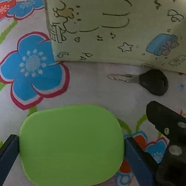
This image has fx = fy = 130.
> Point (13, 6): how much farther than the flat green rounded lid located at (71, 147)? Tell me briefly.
Around 0.06 meters, I think.
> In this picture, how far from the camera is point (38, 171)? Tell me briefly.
Around 0.09 meters.
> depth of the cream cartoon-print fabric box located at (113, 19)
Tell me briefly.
About 0.08 meters.
